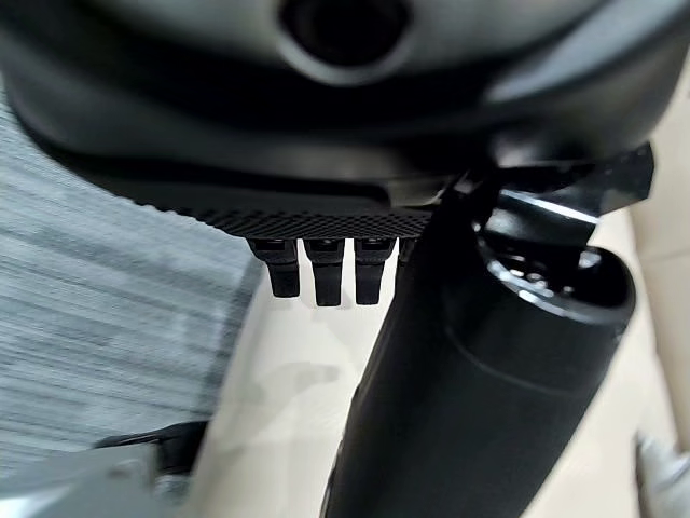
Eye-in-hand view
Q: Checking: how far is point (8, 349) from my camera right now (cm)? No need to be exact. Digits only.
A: 53
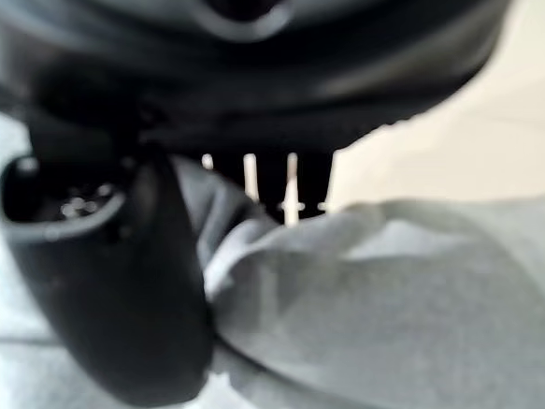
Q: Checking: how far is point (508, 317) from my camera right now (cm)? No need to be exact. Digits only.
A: 9
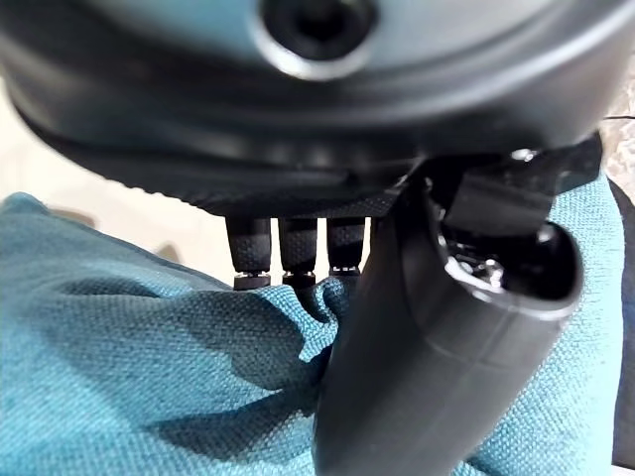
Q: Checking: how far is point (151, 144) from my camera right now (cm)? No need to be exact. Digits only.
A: 6
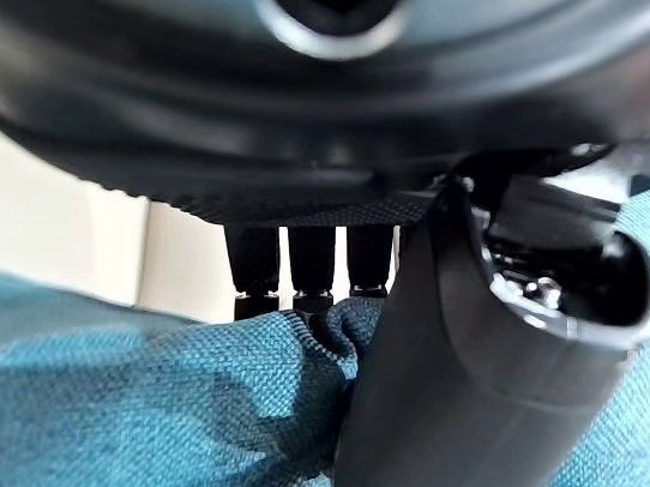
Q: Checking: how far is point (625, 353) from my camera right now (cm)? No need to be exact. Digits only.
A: 6
